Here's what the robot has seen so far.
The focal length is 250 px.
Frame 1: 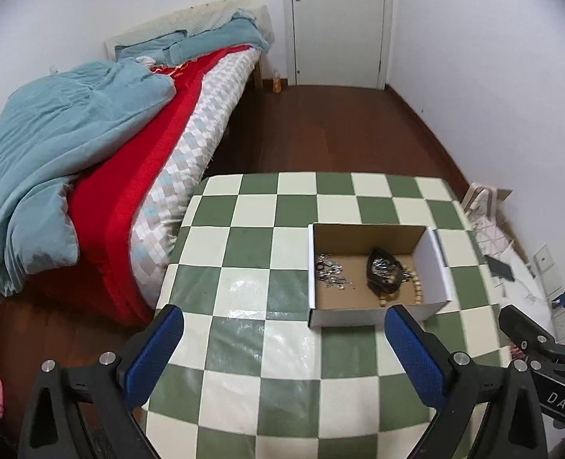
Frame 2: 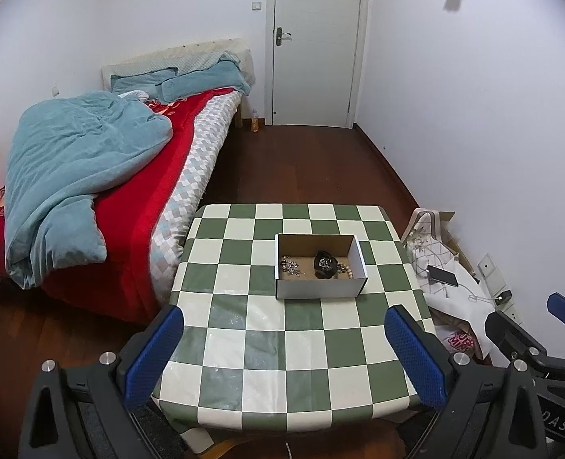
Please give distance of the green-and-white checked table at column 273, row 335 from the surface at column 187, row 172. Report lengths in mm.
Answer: 637 millimetres
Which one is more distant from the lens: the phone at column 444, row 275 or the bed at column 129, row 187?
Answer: the phone
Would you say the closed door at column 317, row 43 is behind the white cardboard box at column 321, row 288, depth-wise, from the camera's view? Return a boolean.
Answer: true
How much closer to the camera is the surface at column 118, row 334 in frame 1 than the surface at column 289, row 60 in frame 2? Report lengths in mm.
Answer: 1203 millimetres
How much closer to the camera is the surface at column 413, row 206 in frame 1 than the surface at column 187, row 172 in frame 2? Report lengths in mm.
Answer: 380 millimetres
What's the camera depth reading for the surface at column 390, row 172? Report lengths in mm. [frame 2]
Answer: 1701 millimetres
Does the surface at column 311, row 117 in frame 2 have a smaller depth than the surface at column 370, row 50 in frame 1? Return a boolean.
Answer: false
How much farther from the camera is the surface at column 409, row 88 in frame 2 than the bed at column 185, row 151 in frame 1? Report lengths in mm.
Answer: 706 millimetres
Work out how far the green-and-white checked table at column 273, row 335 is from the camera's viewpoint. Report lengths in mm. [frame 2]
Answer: 430 millimetres
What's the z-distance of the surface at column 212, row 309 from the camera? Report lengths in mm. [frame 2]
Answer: 462 millimetres
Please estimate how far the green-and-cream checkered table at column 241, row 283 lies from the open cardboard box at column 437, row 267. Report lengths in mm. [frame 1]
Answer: 278 millimetres
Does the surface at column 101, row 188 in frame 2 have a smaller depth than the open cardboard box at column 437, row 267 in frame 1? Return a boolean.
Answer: false
